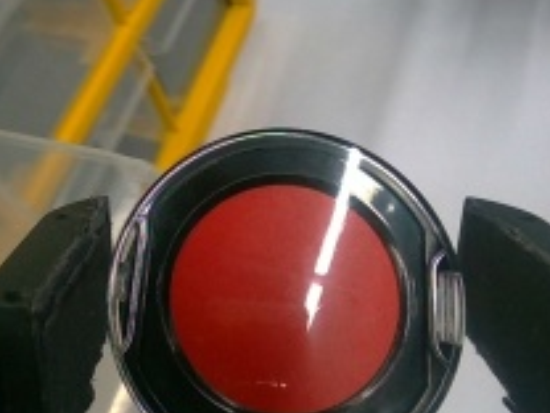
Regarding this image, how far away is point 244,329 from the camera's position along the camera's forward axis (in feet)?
0.266

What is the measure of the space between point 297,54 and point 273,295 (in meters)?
0.377

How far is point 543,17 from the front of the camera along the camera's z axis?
1.381ft

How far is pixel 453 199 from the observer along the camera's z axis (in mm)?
360

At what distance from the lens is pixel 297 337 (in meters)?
0.081

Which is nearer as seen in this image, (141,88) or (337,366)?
(337,366)

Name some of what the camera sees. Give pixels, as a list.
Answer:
- round red-centred clear case (284,308)

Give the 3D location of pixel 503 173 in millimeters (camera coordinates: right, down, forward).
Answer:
(141, -20, 365)

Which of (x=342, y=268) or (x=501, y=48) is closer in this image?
(x=342, y=268)

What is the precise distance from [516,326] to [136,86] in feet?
0.866

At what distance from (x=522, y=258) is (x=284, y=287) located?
34 mm

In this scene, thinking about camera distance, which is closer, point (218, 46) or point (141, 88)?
point (141, 88)

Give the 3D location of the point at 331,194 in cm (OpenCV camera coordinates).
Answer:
(0.8, -0.2, 8.7)

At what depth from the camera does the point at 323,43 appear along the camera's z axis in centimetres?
43.8

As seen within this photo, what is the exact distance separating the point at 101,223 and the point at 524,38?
399mm

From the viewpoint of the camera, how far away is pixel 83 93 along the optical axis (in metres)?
0.281

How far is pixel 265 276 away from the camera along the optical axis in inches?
3.27

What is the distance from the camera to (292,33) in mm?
448
